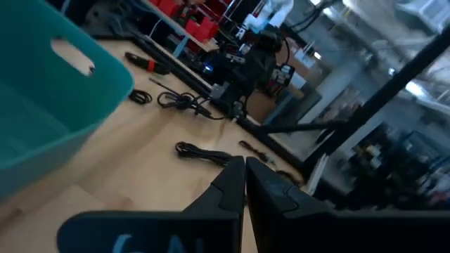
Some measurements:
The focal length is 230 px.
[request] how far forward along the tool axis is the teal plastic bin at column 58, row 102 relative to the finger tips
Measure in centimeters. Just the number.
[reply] 18.8
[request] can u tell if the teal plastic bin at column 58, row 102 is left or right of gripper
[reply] left
